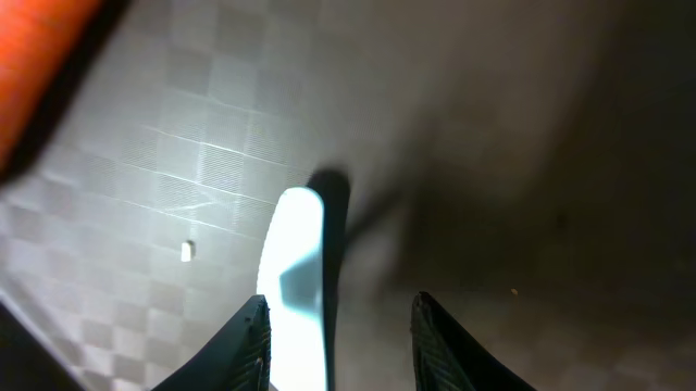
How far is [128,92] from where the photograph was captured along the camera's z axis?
0.323ft

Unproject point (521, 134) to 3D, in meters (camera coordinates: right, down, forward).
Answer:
(0.046, -0.016, 0.092)

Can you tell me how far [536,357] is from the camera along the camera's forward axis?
0.113 metres

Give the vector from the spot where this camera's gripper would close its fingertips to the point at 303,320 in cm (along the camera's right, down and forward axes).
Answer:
(-1.3, 0.6, 1.8)

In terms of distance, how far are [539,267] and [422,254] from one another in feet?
0.113

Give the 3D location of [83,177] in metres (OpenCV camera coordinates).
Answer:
(-0.081, -0.005, 0.108)

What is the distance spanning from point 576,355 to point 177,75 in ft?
0.480

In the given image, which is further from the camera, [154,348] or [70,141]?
[154,348]

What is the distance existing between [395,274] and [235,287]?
2.05 inches

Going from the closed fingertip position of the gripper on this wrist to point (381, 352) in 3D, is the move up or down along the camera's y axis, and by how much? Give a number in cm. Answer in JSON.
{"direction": "down", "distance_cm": 1.8}

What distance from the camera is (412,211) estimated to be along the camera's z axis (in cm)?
10.1

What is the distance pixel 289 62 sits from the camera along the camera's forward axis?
0.092 metres

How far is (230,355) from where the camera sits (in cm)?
6.8

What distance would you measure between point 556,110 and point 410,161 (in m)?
0.039

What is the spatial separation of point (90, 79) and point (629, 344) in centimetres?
17.8

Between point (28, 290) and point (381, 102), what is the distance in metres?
0.138

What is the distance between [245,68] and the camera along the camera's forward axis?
3.68 inches

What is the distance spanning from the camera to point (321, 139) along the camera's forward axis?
9.8 centimetres

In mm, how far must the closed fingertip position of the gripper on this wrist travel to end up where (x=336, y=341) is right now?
28

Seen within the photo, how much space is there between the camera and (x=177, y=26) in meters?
0.092

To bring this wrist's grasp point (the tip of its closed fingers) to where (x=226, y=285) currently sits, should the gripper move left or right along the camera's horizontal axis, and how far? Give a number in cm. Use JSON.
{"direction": "left", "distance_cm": 3.8}

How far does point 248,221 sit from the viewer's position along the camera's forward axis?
4.22 inches

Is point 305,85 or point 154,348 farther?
point 154,348

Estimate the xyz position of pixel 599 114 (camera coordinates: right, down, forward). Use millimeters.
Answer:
(65, -20, 89)
